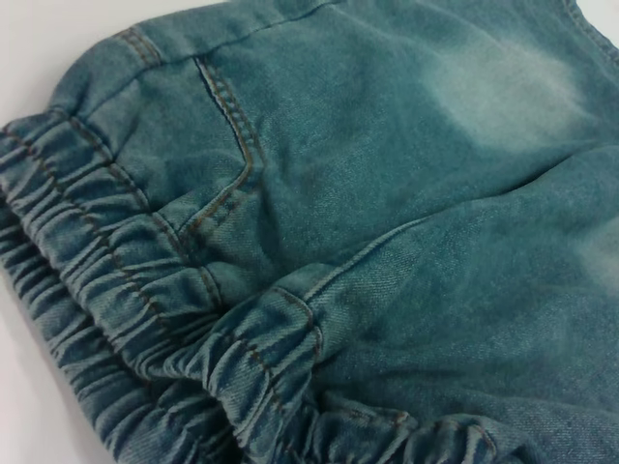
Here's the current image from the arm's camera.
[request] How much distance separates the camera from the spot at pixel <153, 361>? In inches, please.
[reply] 7.3 inches
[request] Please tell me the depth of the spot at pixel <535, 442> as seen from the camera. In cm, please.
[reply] 22.7 centimeters
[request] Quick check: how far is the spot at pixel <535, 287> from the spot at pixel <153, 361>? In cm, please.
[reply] 18.2 centimeters
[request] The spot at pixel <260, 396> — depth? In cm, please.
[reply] 18.1 centimeters
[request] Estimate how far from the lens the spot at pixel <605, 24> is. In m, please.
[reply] 0.522 meters
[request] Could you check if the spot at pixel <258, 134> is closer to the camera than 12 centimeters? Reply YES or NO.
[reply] NO
